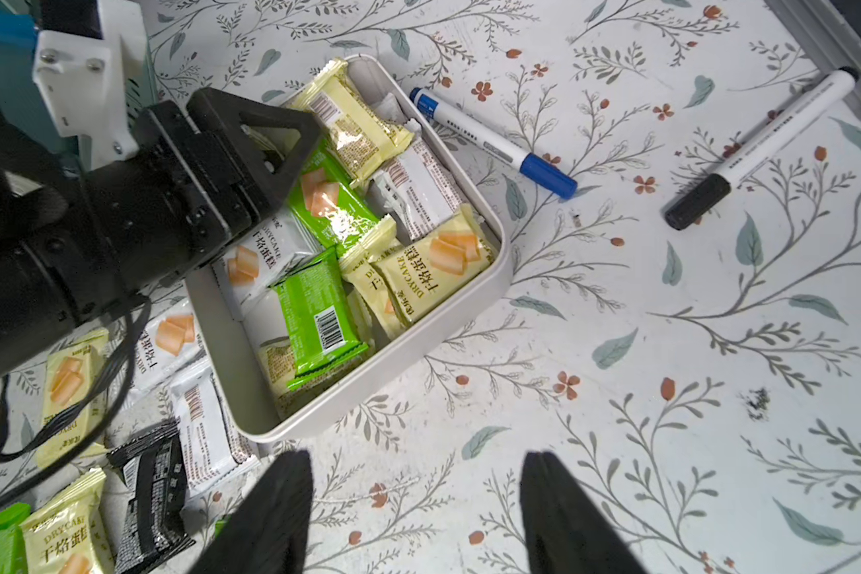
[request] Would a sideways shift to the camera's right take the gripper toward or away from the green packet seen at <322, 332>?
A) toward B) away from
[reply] B
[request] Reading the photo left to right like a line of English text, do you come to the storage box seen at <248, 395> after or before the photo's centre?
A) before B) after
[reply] A
